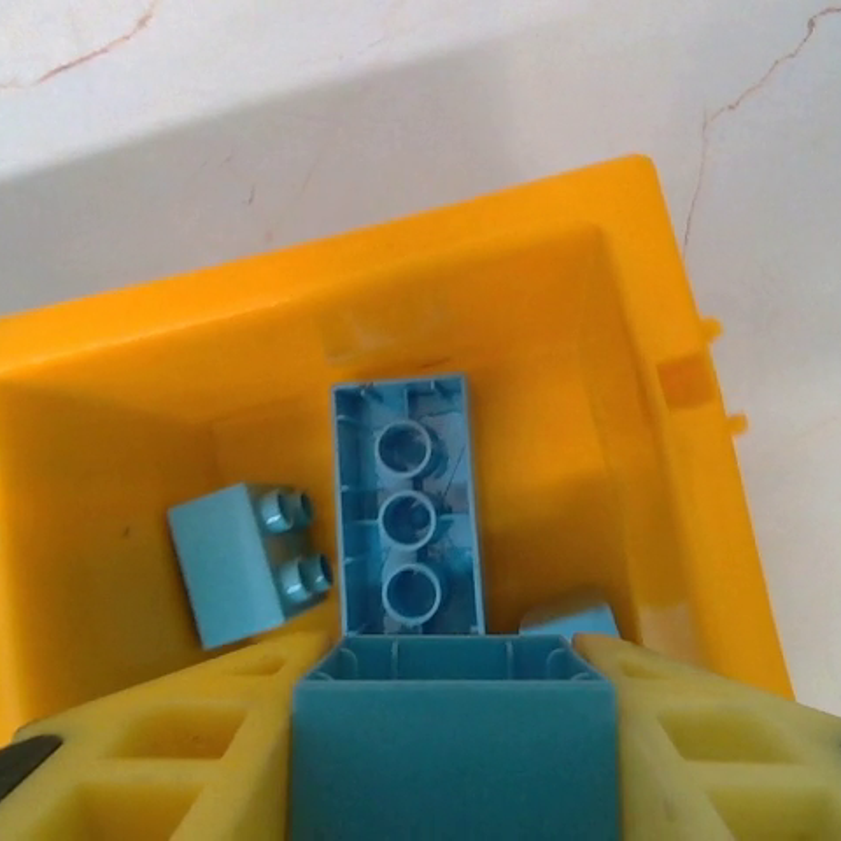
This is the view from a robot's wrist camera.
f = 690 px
narrower than 0.05m, the smaller blue brick near (246, 561)?
Yes.

Which one is deeper in the image, the upturned long blue brick near (405, 508) or the light blue brick near (456, 756)?
upturned long blue brick

Work out how far the smaller blue brick near (246, 561) is from the camera's viewpoint. Report lengths in m.
0.148

